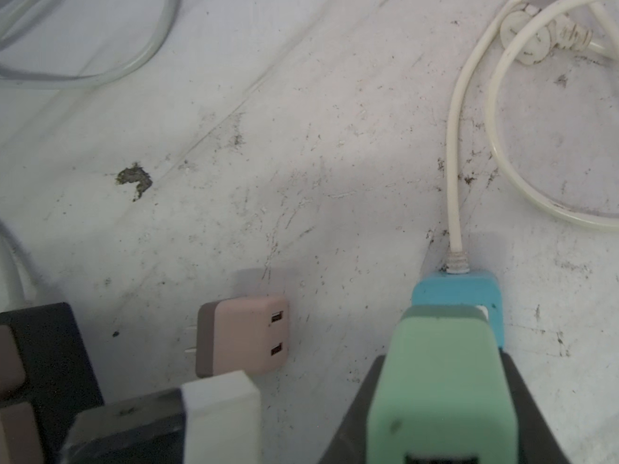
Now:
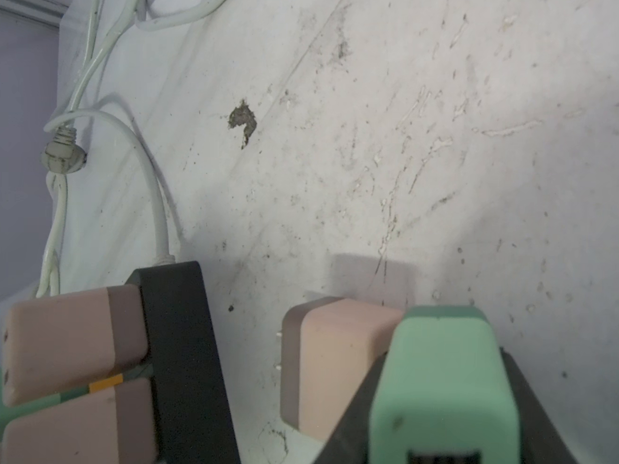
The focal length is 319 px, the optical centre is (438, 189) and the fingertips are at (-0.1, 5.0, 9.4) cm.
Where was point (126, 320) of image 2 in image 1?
[1, 355]
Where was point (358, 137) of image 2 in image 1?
[250, 195]
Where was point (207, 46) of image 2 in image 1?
[86, 113]
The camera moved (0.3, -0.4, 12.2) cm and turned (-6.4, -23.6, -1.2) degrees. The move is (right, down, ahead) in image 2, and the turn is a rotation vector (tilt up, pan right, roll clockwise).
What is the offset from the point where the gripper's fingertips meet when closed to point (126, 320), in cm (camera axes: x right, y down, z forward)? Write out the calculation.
Same point in image 1: (1, 355)
Lens distortion: small
Corrected for the turn = (1, 355) rotated by (6.4, 23.6, 1.2) degrees = (258, 264)
Disparity in x = 258 - 126 = 132 px
Pixels from centre = 258 - 438 = -180 px
Depth = (focal length * move right - pixels from centre * move ahead) / disparity = (319 * 0.3 - (-180) * 12.2) / 132 = (95.7 - (-2196)) / 132 = 2291.7 / 132 = 17.4 cm
Right of the camera ~ -17.1 cm
Down from the camera ~ 6.7 cm
Offset = (right, down, depth) - fingertips = (-17.1, 6.7, 17.4) - (-0.1, 5.0, 9.4) = (-17.0, 1.7, 8.0) cm
If I closed now, would that point be between the fingertips? no
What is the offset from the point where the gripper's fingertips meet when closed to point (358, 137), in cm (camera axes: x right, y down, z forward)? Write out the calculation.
Same point in image 1: (250, 195)
Lens distortion: small
Corrected for the turn = (250, 195) rotated by (6.4, 23.6, 1.2) degrees = (399, 158)
Disparity in x = 399 - 358 = 41 px
Pixels from centre = 399 - 438 = -39 px
Depth = (focal length * move right - pixels from centre * move ahead) / disparity = (319 * 0.3 - (-39) * 12.2) / 41 = (95.7 - (-475.8)) / 41 = 571.5 / 41 = 13.9 cm
Right of the camera = (x - centre x) * depth / focal length = (358 - 438) * 13.9 / 319 = -3.5 cm
Down from the camera = (y - centre y) * depth / focal length = (137 - 189) * 13.9 / 319 = -2.3 cm
Offset = (right, down, depth) - fingertips = (-3.5, -2.3, 13.9) - (-0.1, 5.0, 9.4) = (-3.4, -7.3, 4.5) cm
If I closed now, would that point be between the fingertips? no
